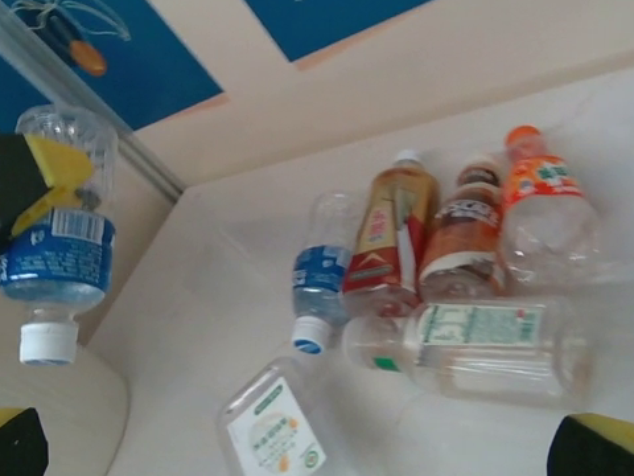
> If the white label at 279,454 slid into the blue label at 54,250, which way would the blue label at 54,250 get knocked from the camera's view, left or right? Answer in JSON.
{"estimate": "left"}
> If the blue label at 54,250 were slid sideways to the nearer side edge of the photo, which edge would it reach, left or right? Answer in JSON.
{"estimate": "left"}
